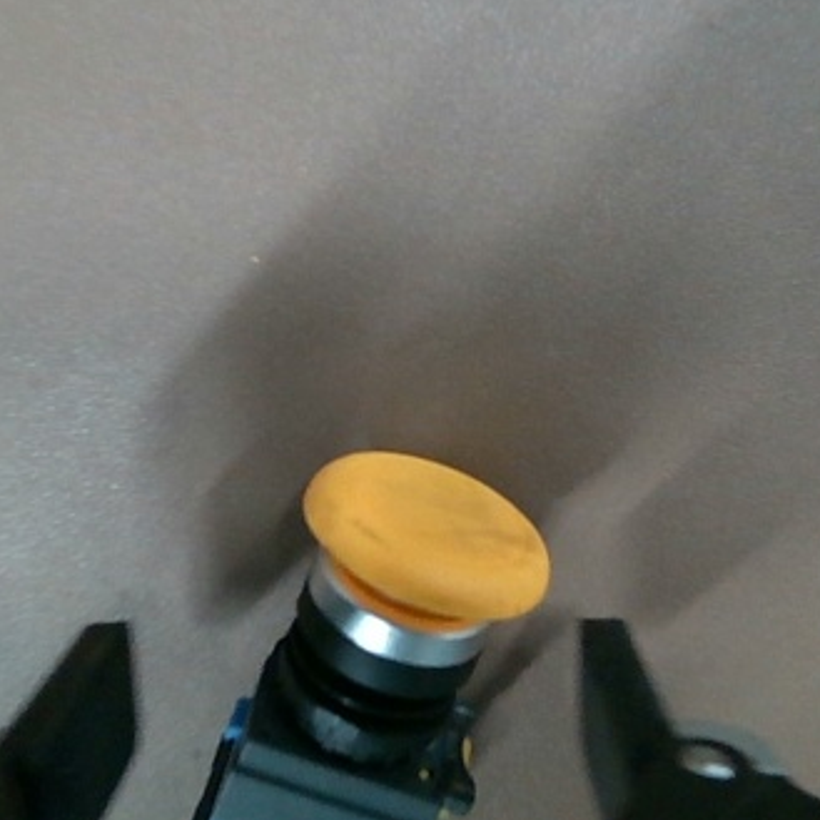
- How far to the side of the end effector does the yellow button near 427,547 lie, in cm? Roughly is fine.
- 1 cm to the right
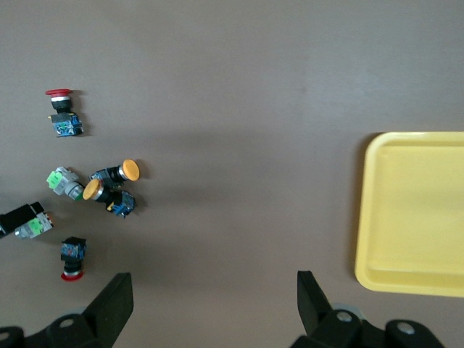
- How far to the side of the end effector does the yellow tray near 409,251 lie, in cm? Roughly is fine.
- 31 cm to the right
